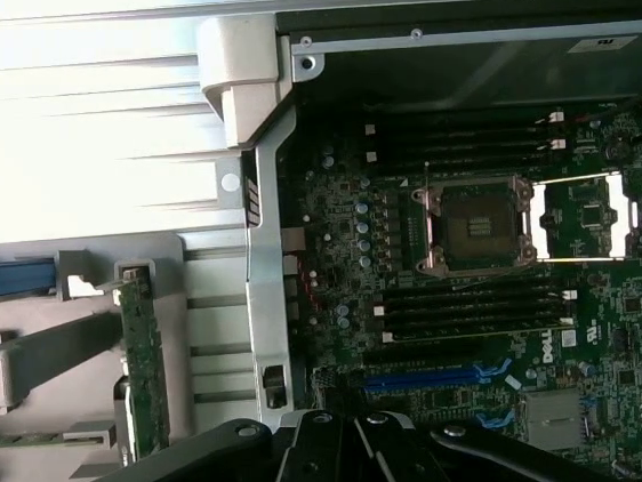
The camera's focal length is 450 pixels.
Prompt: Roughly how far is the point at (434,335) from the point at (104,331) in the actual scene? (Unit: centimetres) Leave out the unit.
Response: 25.9

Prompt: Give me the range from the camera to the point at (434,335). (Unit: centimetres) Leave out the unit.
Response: 35.2

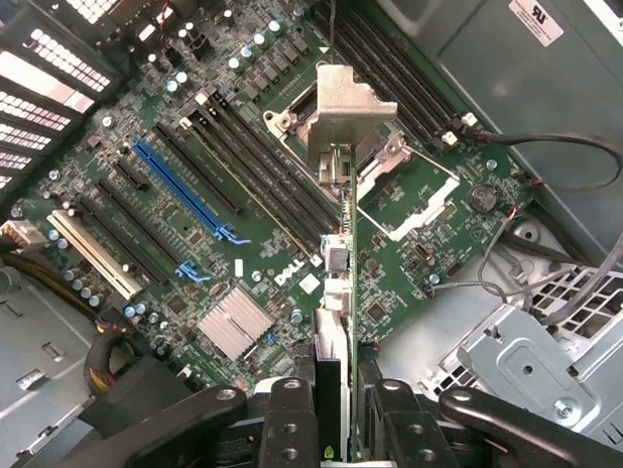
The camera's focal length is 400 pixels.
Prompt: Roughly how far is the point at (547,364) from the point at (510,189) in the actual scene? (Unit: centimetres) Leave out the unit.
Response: 14.0

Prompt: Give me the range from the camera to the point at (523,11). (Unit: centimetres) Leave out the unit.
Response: 20.6

